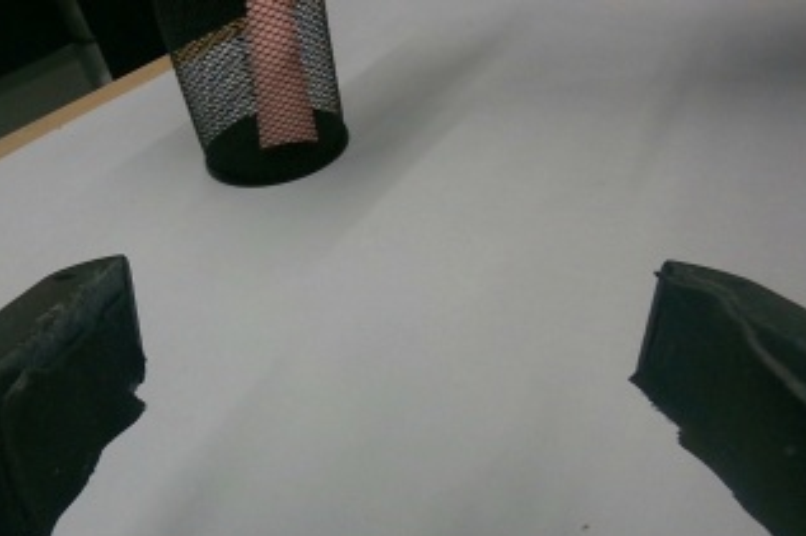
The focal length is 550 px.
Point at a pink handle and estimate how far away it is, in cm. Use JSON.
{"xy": [286, 77], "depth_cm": 26.5}
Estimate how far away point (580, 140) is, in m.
0.280
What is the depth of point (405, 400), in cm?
17.7
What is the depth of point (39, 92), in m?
1.612
